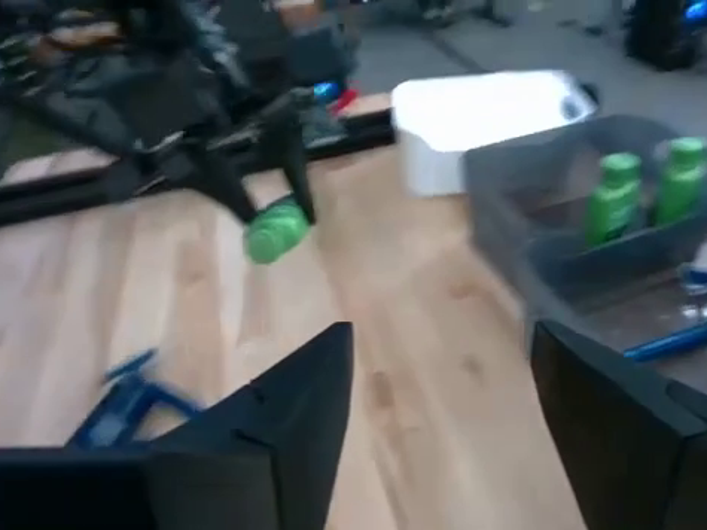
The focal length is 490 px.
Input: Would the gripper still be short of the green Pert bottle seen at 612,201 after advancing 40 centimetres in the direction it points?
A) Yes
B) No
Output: B) No
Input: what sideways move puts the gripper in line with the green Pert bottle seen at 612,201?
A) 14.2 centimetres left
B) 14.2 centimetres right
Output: B) 14.2 centimetres right
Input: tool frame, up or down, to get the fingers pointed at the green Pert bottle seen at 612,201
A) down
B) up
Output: A) down
